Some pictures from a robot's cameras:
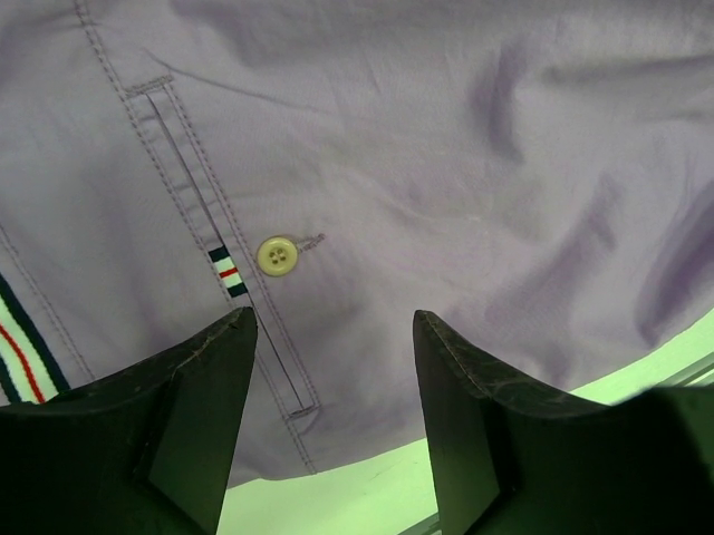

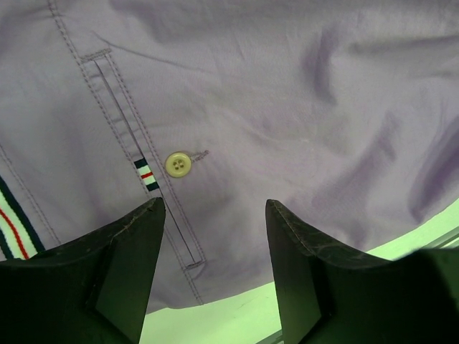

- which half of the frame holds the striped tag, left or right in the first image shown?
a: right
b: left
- b
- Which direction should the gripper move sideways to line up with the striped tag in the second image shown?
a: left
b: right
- a
